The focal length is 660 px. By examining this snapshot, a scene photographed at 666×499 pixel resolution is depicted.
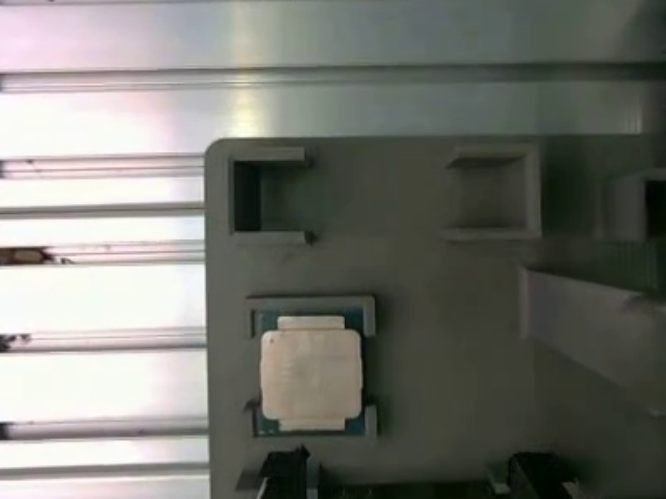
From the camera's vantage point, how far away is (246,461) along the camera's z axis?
0.300 meters

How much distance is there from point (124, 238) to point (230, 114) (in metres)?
0.074

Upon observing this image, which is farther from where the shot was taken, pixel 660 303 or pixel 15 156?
pixel 15 156

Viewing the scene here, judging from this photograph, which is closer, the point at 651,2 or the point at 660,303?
the point at 660,303

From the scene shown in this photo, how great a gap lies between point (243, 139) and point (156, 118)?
4.5cm

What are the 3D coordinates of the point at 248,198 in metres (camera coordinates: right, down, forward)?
(-0.035, -0.022, 0.279)

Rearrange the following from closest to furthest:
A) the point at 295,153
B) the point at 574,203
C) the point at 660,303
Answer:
the point at 660,303
the point at 295,153
the point at 574,203

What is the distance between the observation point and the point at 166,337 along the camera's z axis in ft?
1.007

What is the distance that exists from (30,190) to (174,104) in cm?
7.6

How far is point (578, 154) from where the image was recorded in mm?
293

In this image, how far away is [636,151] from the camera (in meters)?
0.292

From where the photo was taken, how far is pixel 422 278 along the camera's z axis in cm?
29.6

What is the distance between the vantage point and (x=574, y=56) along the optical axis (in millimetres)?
296

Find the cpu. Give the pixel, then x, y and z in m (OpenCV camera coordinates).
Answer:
(312, 374), at (-0.009, 0.053, 0.285)

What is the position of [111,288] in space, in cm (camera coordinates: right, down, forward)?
(-10.0, 1.8, 30.7)

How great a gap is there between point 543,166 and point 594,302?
11.0 cm

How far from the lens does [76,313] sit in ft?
1.009

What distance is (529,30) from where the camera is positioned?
0.296 metres
